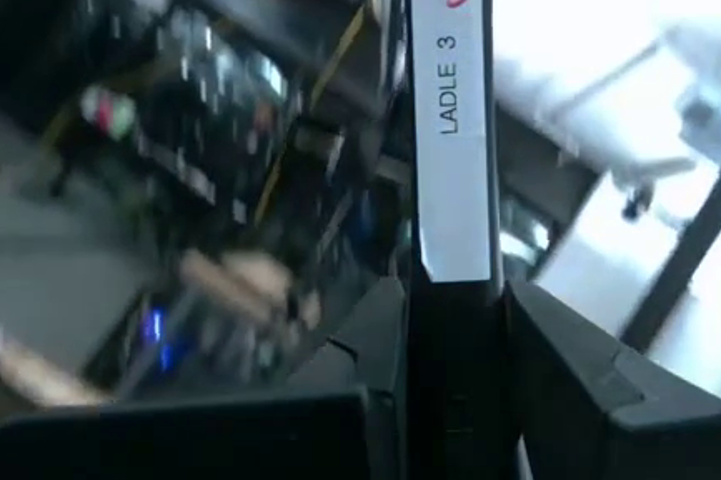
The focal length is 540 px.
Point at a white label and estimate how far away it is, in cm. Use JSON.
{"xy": [443, 4], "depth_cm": 9.1}
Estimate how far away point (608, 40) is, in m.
3.400
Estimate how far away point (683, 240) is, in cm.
73.1
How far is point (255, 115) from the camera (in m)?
4.525
